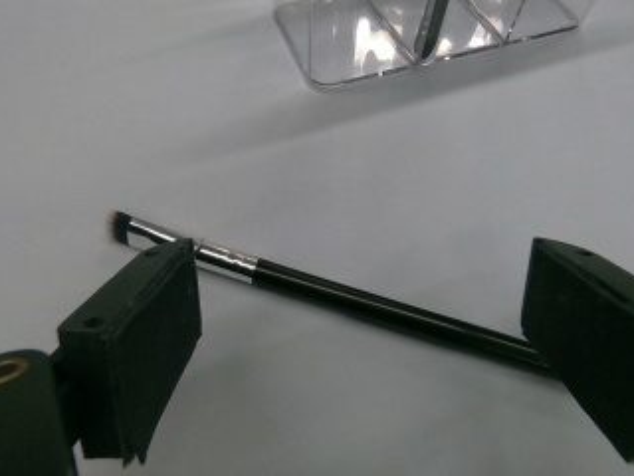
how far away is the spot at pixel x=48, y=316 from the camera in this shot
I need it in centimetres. Around 12.0 cm.
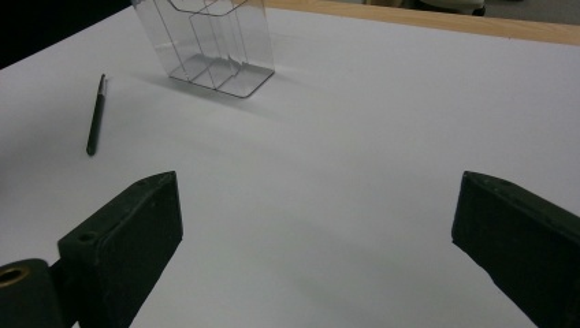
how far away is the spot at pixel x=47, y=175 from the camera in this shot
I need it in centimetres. Around 26.9 cm.
